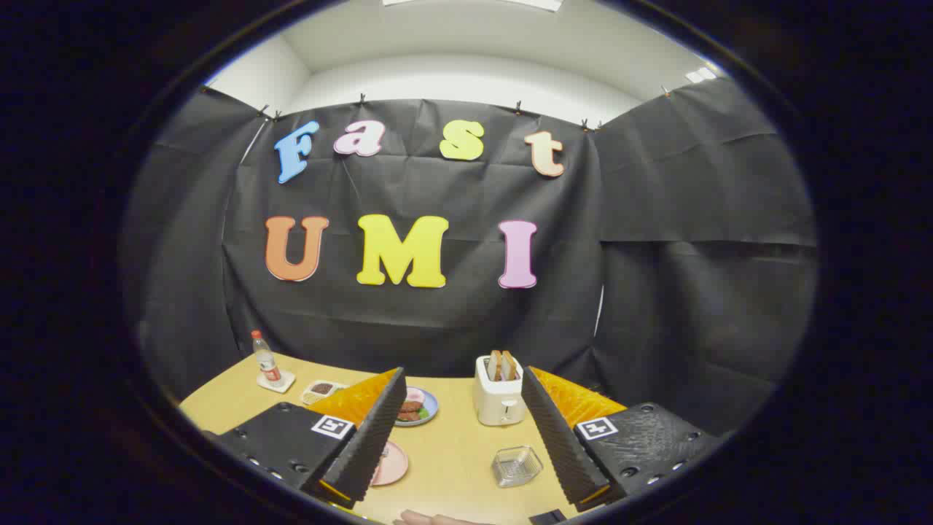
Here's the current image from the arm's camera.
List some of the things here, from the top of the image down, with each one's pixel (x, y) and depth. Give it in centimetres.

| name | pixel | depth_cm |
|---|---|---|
| yellow letter | [461, 141] | 92.1 |
| orange letter | [542, 144] | 97.3 |
| orange letter | [278, 227] | 75.0 |
| yellow letter | [420, 249] | 88.5 |
| bread slice | [495, 363] | 57.5 |
| bread slice | [509, 372] | 56.0 |
| white toaster | [496, 403] | 47.0 |

